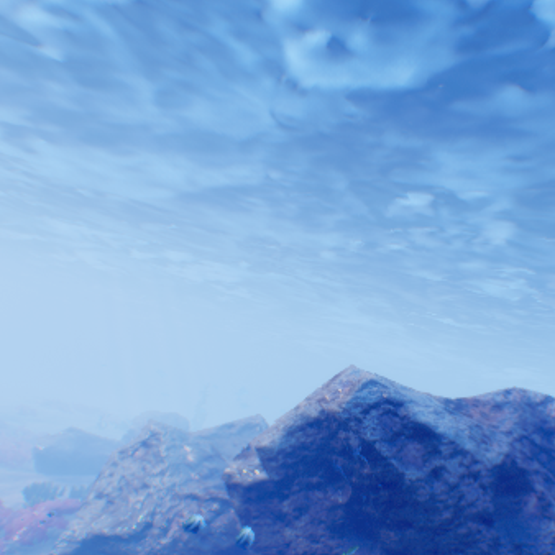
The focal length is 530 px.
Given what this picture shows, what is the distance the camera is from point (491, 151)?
1475 cm

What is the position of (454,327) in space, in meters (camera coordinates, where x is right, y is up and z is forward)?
(13.91, -3.93, 39.26)

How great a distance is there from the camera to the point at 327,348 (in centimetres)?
7616

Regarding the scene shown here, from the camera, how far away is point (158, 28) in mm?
14348

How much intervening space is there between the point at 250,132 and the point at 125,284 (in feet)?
149

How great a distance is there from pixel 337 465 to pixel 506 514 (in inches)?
91.3

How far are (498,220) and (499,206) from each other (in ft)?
4.24

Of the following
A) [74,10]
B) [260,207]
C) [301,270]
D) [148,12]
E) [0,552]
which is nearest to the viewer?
[0,552]

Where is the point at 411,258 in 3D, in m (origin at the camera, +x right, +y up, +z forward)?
(6.80, 0.88, 25.85)

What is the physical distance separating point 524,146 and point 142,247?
98.4 feet

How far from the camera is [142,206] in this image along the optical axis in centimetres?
2955

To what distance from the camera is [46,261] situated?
57767 millimetres

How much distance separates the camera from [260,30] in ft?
43.1

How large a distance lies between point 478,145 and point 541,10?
16.4 feet

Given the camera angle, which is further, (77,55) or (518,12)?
(77,55)

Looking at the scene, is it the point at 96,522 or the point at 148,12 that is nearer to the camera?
the point at 96,522

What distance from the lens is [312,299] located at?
42.5 metres

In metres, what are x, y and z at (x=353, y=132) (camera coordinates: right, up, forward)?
(2.39, 4.19, 16.07)

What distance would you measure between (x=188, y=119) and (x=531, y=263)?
15.0 metres

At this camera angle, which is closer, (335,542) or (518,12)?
(335,542)

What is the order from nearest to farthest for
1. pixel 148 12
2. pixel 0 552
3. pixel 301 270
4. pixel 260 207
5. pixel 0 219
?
pixel 0 552 < pixel 148 12 < pixel 260 207 < pixel 301 270 < pixel 0 219

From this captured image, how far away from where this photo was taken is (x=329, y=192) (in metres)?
20.9

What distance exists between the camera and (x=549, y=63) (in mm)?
10968
